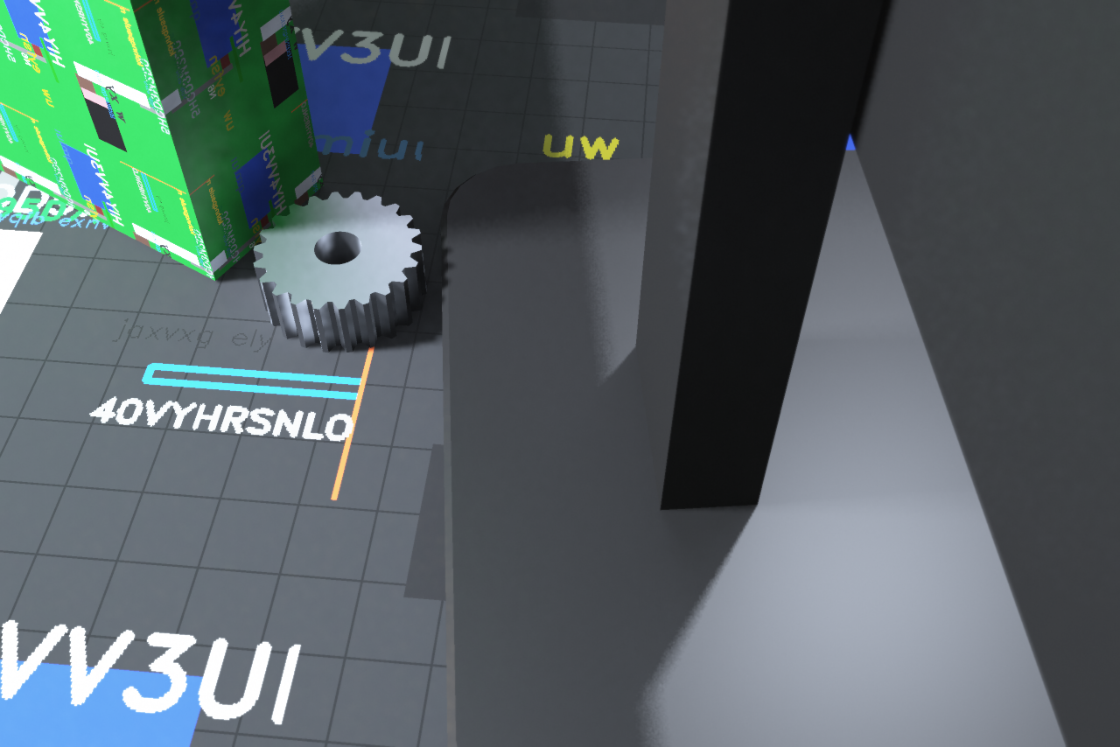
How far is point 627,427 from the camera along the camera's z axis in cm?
31.9

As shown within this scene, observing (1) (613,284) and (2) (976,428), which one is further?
(1) (613,284)

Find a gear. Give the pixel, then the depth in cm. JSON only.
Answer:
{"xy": [346, 289], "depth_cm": 33.8}

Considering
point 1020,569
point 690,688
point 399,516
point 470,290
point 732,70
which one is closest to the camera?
point 1020,569

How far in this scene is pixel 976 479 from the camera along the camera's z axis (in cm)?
16.6

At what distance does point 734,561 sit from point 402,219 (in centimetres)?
14.4

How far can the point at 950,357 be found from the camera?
0.570 ft

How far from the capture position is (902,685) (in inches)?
10.73

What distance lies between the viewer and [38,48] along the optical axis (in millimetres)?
329

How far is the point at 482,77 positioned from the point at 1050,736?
11.25 inches

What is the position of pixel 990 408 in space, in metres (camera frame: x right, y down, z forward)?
(0.058, 0.005, 0.161)

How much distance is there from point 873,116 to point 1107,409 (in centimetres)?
8.7

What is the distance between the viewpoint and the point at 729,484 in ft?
0.968

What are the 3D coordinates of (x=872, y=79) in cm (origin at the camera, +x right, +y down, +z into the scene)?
(5.3, -5.0, 20.2)

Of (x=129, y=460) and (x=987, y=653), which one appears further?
(x=129, y=460)

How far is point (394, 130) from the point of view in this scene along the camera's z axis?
0.412 m

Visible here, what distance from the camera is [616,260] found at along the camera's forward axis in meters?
0.359

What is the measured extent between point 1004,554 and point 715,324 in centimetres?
10.0
